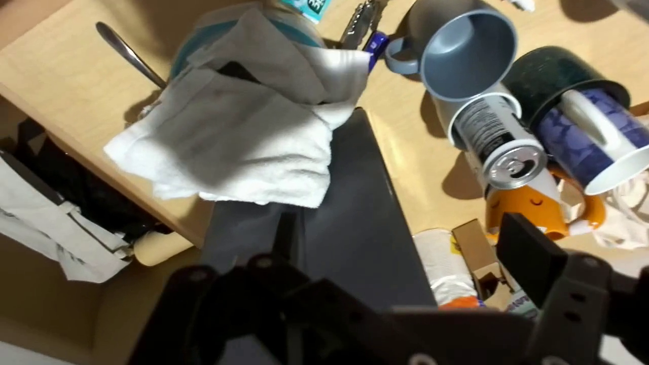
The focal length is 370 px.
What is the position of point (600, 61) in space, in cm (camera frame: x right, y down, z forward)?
(33.1, -14.9, 45.4)

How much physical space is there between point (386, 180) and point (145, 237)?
90.4cm

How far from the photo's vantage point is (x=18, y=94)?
428 millimetres

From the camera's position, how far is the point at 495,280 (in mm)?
590

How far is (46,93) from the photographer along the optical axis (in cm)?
43.0

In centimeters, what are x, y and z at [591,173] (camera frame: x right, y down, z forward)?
(25.7, -1.0, 36.3)

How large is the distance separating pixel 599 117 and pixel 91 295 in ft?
4.525

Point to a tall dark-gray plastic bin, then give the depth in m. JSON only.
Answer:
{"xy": [350, 239], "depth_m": 0.323}

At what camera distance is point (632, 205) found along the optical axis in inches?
20.60

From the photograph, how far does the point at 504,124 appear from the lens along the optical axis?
0.361 meters

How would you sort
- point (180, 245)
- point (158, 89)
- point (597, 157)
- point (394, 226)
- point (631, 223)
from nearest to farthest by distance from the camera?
point (394, 226), point (597, 157), point (158, 89), point (631, 223), point (180, 245)

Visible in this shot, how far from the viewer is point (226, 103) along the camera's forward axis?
34.3cm

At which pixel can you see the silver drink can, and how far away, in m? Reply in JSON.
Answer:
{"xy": [502, 140], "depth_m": 0.352}

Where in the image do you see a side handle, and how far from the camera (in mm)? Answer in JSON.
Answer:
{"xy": [403, 66], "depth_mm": 356}

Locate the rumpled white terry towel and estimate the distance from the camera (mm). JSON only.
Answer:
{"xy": [243, 142], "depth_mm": 347}

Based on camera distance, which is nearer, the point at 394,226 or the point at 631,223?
the point at 394,226

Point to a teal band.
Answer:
(198, 45)

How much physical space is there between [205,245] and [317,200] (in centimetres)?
12.5

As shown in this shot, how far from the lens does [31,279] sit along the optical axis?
3.376 ft

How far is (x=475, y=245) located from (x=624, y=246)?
211mm

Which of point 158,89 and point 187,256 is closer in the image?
point 158,89

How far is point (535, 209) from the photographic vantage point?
420 millimetres

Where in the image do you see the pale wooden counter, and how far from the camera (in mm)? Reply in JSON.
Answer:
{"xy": [75, 86], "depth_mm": 429}
